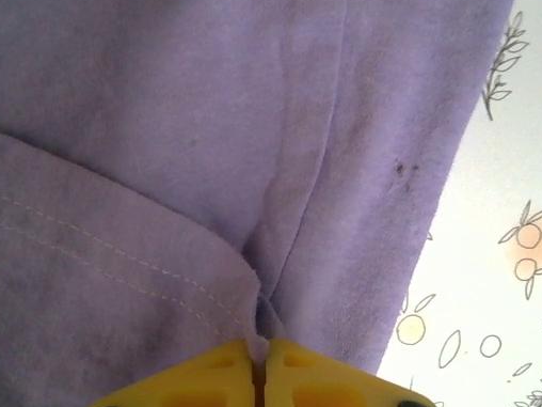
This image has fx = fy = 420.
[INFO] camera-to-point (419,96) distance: 10 centimeters.
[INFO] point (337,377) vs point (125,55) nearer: Point (337,377).
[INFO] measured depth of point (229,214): 11 centimeters.
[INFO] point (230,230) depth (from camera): 11 centimeters.
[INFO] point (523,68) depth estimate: 11 centimeters.
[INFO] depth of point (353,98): 10 centimeters.
